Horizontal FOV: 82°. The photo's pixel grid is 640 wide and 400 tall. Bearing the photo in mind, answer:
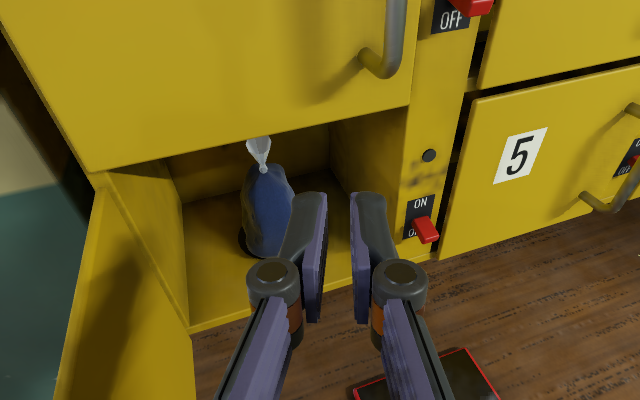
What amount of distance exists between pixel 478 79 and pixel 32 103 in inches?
13.94

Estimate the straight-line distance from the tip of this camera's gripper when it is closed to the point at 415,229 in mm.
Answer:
216

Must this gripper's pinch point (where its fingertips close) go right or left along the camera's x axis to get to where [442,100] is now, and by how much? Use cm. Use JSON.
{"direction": "right", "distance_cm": 8.3}

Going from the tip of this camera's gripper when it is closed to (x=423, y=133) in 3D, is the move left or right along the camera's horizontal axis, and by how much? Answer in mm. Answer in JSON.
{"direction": "right", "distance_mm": 73}

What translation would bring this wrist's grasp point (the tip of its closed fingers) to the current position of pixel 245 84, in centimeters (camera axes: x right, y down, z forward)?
(-4.9, -7.9, 7.1)

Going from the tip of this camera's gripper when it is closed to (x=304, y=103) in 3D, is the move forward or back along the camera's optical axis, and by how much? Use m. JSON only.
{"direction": "forward", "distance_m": 0.090}

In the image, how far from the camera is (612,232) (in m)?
0.562

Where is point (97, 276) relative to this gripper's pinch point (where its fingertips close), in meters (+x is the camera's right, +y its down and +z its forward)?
(-0.111, 0.021, 0.037)

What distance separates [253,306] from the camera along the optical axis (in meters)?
0.102

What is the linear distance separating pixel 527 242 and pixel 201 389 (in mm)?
493

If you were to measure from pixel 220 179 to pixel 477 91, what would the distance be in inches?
14.62

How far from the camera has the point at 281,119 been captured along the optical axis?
0.227 m

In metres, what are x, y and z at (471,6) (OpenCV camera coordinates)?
(0.083, -0.106, 0.202)

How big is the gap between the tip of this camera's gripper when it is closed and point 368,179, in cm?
24.6

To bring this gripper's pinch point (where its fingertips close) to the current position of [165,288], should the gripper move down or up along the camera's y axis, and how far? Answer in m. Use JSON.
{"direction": "down", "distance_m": 0.057}

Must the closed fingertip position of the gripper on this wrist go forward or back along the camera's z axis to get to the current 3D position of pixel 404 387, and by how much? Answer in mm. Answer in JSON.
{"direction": "back", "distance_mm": 58}

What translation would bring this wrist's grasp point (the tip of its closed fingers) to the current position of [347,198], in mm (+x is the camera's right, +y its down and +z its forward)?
(28, -16, 325)

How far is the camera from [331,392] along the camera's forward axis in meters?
0.408

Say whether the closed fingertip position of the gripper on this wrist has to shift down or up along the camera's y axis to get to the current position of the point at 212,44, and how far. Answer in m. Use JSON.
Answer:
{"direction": "up", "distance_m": 0.094}

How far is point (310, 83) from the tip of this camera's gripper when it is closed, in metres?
0.118
